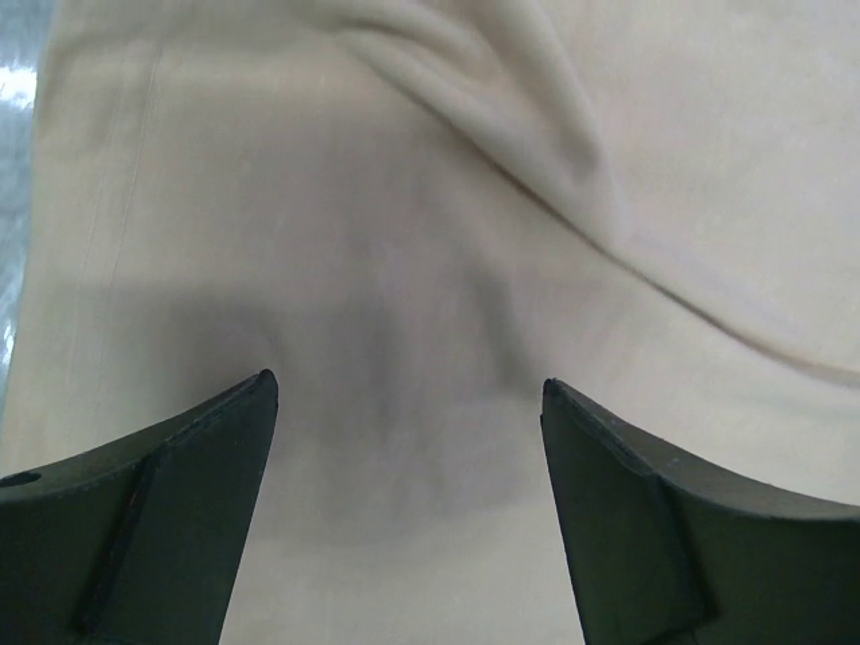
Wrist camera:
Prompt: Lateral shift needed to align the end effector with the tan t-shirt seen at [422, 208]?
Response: From here, 0.4 centimeters to the right.

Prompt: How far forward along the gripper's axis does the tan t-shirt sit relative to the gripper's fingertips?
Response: 4.8 centimeters ahead.

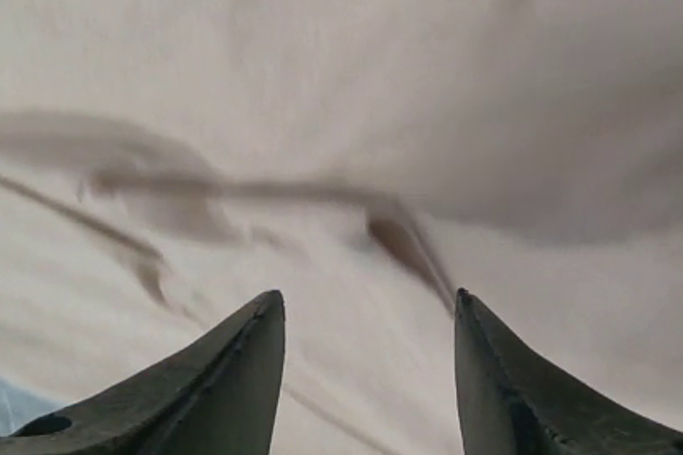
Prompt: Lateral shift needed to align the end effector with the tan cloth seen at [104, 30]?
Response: From here, 8.3 centimeters to the left.

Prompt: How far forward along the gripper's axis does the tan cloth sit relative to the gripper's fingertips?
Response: 9.2 centimeters ahead.

